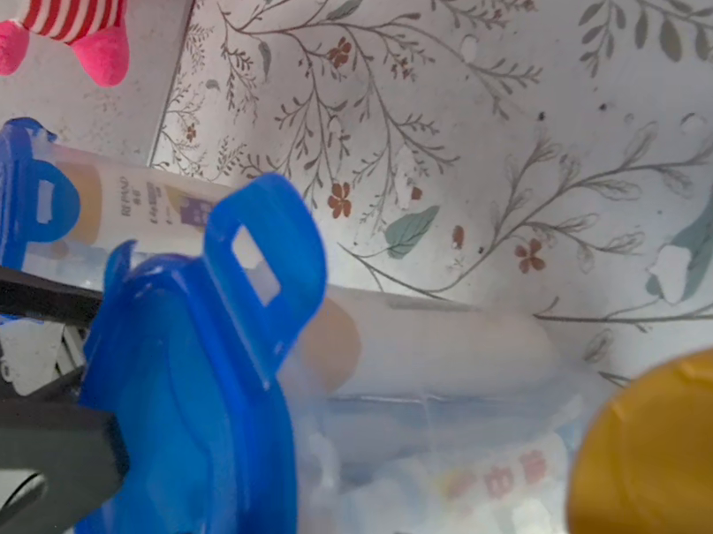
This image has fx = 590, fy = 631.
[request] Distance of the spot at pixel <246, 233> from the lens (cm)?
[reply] About 11.1 centimetres
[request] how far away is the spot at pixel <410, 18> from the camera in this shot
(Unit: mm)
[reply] About 283 millimetres
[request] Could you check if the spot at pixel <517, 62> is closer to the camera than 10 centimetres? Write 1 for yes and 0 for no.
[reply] 0
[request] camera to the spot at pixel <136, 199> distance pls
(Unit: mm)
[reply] About 288 millimetres
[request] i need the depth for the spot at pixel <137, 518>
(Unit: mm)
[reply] About 122 millimetres
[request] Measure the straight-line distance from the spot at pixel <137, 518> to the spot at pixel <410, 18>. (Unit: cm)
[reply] About 23.8 centimetres
